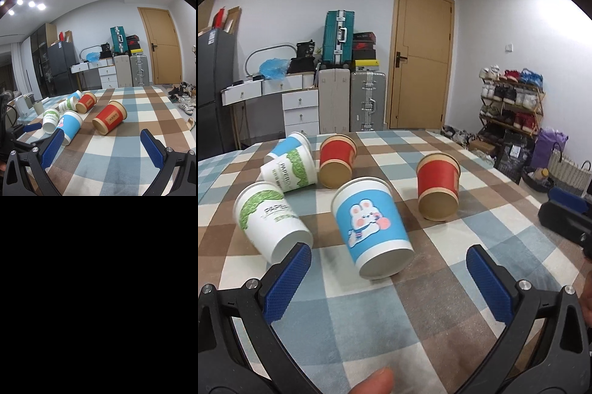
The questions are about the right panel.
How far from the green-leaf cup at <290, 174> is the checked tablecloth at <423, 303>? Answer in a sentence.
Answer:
The actual distance between the checked tablecloth at <423, 303> and the green-leaf cup at <290, 174> is close to 9.8 inches.
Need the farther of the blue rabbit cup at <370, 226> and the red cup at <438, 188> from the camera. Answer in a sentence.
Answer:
Comparing how far the blue rabbit cup at <370, 226> and the red cup at <438, 188> are from the camera, the farther is the red cup.
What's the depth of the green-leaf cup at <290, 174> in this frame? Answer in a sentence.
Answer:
The photo places the green-leaf cup at <290, 174> at a depth of 10.1 inches.
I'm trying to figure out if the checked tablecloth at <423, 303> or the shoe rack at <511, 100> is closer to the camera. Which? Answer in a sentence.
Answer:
Of the checked tablecloth at <423, 303> and the shoe rack at <511, 100>, the camera is closer to the checked tablecloth.
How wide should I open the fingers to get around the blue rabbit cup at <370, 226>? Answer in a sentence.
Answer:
For the blue rabbit cup at <370, 226>, the width is 2.3 inches.
